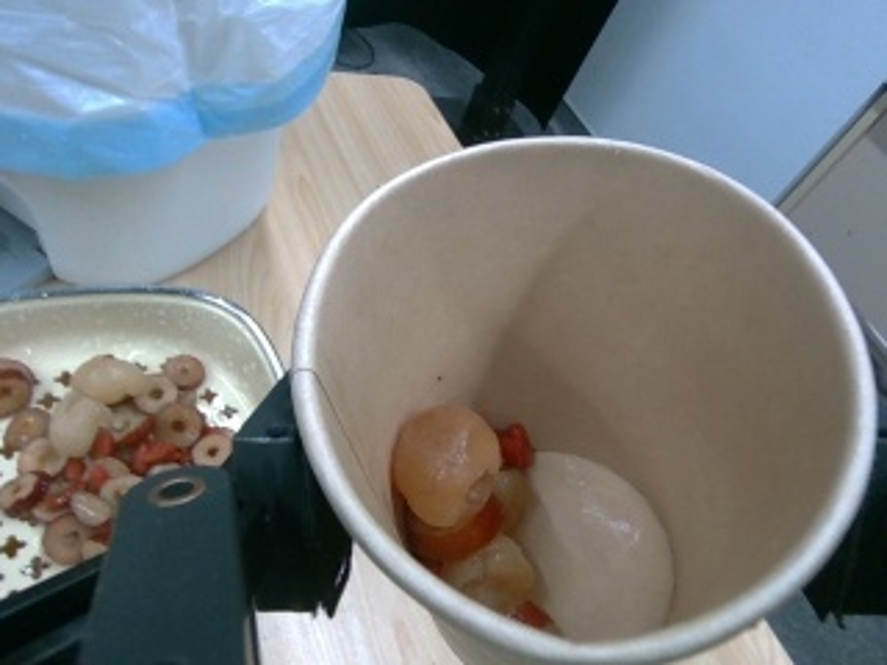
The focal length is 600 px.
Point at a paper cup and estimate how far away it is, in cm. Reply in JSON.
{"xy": [561, 284], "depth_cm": 12.7}
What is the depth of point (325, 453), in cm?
6.5
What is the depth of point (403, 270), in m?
0.098
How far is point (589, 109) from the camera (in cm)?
185.8
